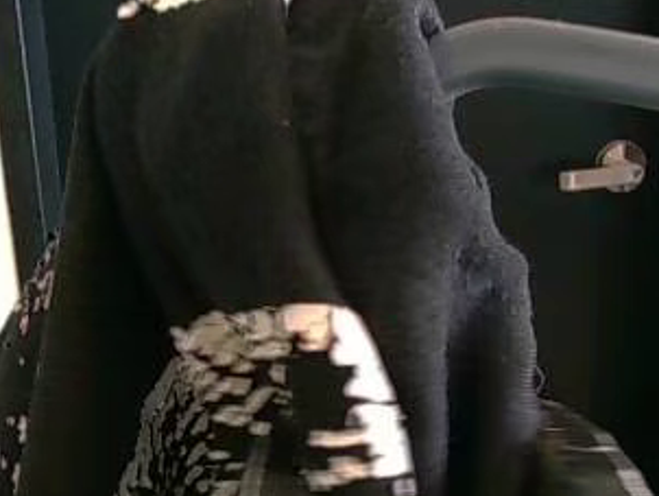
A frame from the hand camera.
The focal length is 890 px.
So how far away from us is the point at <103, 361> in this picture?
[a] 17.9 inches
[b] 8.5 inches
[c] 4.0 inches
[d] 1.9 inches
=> c
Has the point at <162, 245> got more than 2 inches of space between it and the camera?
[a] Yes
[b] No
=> a
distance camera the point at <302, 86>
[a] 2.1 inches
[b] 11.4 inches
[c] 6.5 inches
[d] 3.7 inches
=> d
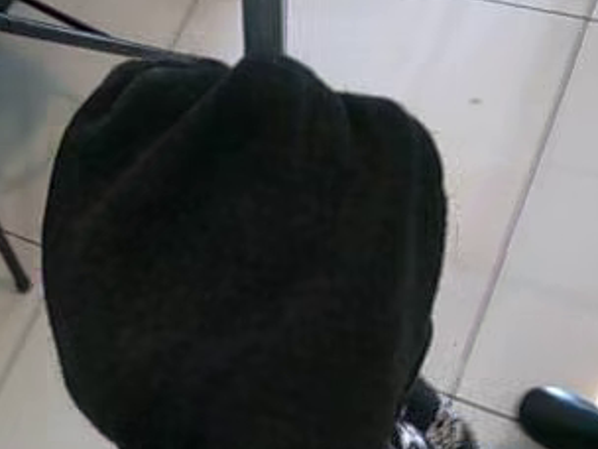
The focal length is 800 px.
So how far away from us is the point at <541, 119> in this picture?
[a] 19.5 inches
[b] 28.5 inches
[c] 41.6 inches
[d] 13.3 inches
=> c
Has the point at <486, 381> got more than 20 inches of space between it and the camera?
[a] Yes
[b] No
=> a
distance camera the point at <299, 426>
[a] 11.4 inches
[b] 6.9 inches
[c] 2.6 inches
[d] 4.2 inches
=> c
